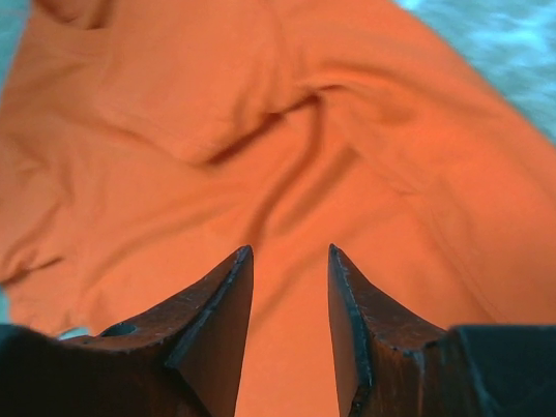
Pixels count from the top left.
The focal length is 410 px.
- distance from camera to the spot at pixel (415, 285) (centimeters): 22.4
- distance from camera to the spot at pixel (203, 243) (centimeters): 29.4
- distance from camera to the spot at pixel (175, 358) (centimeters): 6.6
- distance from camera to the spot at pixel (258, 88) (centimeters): 25.5
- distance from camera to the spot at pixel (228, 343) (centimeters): 10.7
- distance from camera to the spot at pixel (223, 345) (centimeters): 10.1
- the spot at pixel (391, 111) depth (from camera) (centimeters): 22.0
